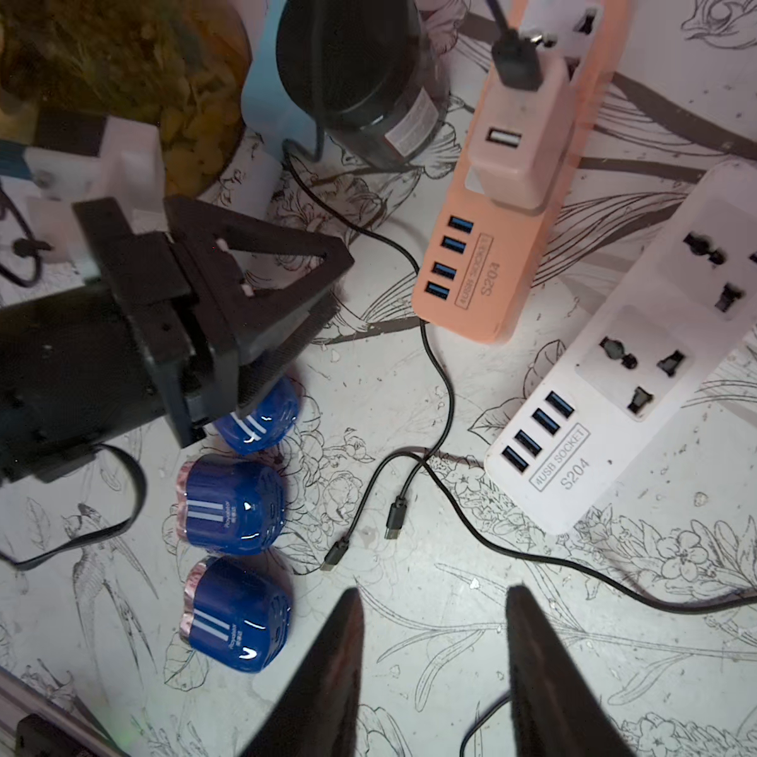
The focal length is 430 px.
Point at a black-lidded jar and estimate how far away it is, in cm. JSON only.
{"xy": [383, 69], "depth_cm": 18.7}
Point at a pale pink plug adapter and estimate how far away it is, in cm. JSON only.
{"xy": [522, 127], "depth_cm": 14.8}
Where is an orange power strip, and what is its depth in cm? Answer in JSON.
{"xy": [488, 240], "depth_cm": 19.9}
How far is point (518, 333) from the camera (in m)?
0.23
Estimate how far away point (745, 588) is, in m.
0.19
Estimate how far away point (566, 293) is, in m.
0.22
